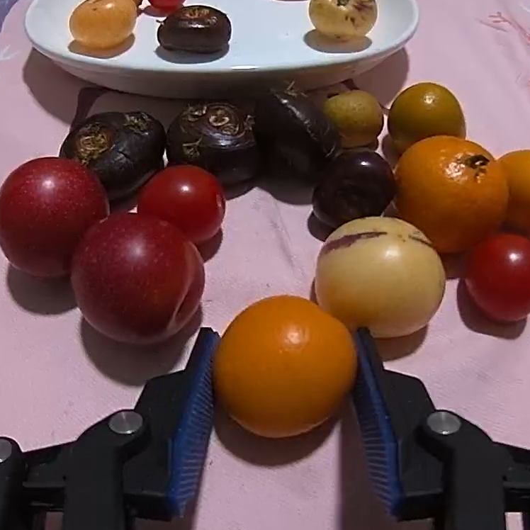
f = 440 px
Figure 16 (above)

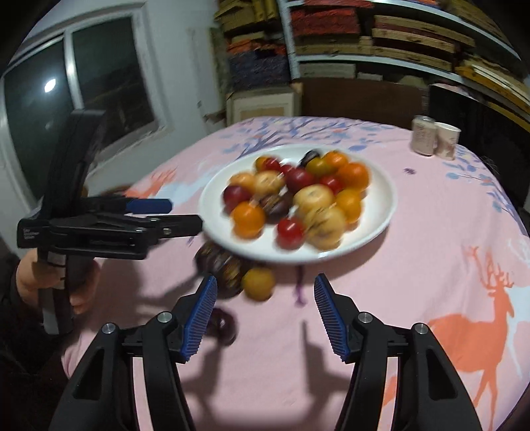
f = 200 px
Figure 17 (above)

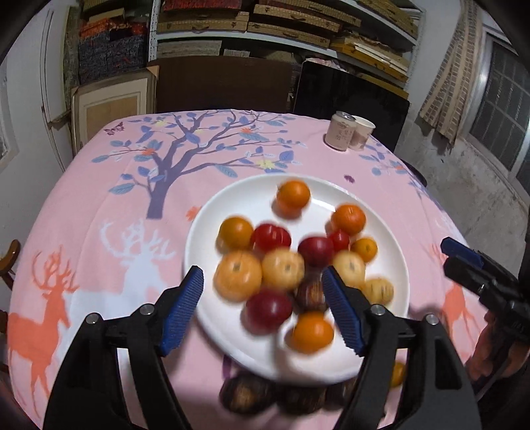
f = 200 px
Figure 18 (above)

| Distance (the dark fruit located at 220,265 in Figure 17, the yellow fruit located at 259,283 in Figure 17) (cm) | 3.9 |
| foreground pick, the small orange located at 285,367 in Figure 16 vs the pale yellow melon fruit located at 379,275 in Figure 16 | small orange |
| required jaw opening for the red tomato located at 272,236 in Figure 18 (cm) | 2.7 |
